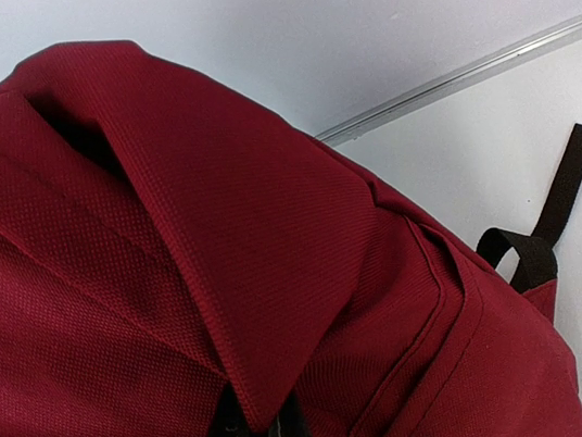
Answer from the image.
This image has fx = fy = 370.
Please report the distance between the lens and the table near (x=515, y=179).
(A) 21.6 in (B) 11.5 in
Answer: (B) 11.5 in
The spot at (x=346, y=317) vs the spot at (x=103, y=274): how much deeper into the scene is the first?
(A) 1.4 in (B) 0.9 in
Answer: (A) 1.4 in
Measure how far the table near (x=515, y=179) and the spot at (x=103, y=274) are from each other.
(A) 6.2 in (B) 26.6 in (C) 12.9 in
Answer: (C) 12.9 in
whether the spot at (x=174, y=94) is farther from the viewer than the spot at (x=295, y=436)
(A) Yes (B) No
Answer: (A) Yes
What's the range from the camera to the spot at (x=359, y=284)?
(A) 2.2 in (B) 1.1 in (C) 4.6 in (D) 9.3 in
Answer: (C) 4.6 in
Could you estimate how far the spot at (x=86, y=121) is from the camera?
(A) 3.3 in (B) 6.8 in (C) 14.1 in (D) 29.5 in
Answer: (A) 3.3 in
